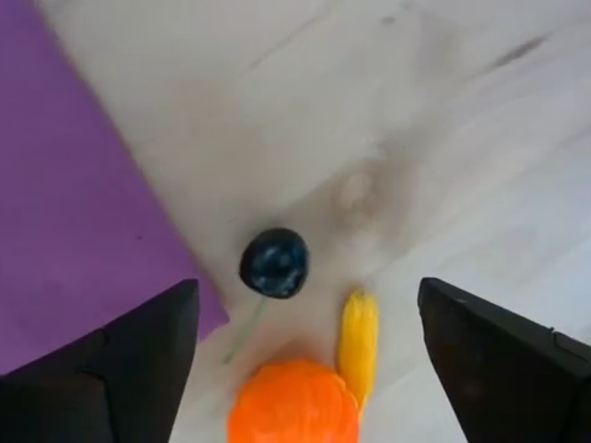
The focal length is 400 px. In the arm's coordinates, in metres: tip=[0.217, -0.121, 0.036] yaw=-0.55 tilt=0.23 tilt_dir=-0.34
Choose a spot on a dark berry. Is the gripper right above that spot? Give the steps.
Dark berry: at (275, 261)
Spot straight below the gripper: (270, 252)
Offset right in the picture ~ 0.002 m
Offset up in the picture ~ -0.003 m
Picture right, in the arm's axes = (cos(yaw), sin(yaw)) = (cos(-0.55), sin(-0.55)) = (0.853, -0.523)
Picture up, in the arm's axes = (-sin(yaw), cos(yaw)) = (0.523, 0.853)
Move = offset right * picture right + offset up * picture up = 0.002 * (0.853, -0.523) + (-0.003) * (0.523, 0.853) = (0.000, -0.004) m
Target = tip + move = (0.217, -0.121) + (0.000, -0.004) = (0.217, -0.125) m
Length of the move = sqrt(0.000**2 + (-0.004)**2) = 0.004 m
Lined up (within 0.02 m)? 0.004 < 0.02, so yes
